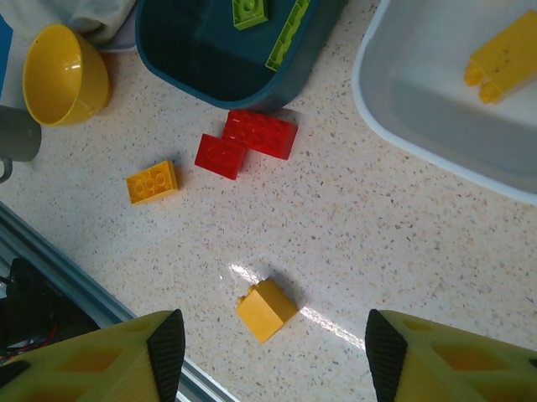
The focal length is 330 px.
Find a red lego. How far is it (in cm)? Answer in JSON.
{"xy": [265, 134], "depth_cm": 28.7}
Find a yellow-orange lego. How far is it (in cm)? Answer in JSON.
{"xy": [153, 183], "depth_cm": 34.7}
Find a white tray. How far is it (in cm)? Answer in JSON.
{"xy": [413, 96], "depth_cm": 24.8}
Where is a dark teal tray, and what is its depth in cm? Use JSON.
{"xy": [190, 45], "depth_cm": 33.4}
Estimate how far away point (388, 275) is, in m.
0.263
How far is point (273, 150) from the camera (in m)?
0.281
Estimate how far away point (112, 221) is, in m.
0.408
